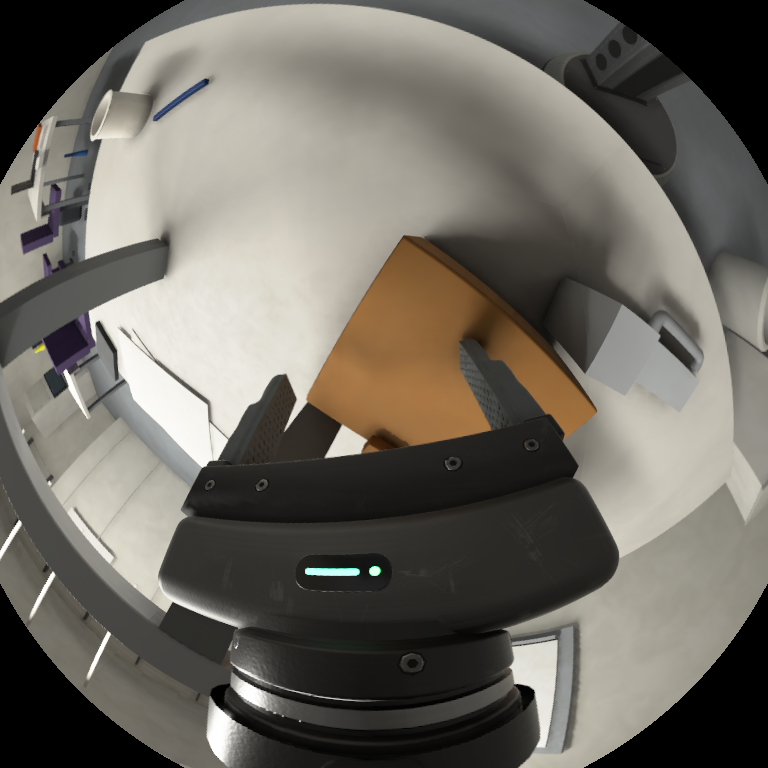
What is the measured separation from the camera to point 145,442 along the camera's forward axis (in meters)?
2.81

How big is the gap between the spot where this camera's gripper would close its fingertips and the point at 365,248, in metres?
0.15

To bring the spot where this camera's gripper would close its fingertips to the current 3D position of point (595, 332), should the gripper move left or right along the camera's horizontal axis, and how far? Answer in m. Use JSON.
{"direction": "right", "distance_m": 0.156}

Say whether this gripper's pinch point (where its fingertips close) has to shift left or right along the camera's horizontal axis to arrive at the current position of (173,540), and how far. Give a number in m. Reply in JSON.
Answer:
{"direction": "left", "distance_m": 0.051}

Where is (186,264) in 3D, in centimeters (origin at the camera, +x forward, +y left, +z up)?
(28.3, 29.6, 17.9)

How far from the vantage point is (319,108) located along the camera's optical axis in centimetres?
15.4

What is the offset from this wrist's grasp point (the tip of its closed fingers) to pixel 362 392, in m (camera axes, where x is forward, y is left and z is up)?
(0.029, 0.008, -0.014)

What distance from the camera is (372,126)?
0.533 ft

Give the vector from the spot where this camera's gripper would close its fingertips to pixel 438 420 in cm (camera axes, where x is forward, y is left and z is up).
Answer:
(2.7, -4.5, -3.3)

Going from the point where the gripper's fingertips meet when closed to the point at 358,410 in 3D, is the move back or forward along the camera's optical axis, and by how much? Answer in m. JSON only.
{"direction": "forward", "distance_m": 0.039}

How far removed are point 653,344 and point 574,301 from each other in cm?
8.0

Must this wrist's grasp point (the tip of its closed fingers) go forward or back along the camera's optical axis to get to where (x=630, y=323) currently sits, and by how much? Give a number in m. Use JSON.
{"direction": "back", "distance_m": 0.037}

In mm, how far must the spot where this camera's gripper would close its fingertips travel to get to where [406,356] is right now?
24

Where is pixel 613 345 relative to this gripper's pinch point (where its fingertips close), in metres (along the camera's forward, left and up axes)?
(-0.025, -0.162, 0.019)

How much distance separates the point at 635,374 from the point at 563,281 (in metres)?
0.12

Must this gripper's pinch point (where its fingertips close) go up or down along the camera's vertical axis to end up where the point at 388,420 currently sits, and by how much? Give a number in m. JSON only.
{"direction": "down", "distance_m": 0.034}

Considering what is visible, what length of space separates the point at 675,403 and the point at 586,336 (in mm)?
260

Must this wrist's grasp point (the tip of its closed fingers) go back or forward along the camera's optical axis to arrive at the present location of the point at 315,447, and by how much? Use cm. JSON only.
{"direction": "forward", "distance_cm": 5.8}

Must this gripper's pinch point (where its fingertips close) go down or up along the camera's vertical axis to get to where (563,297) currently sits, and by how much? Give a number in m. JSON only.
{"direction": "up", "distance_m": 0.073}

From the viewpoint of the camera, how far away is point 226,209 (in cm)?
23.1
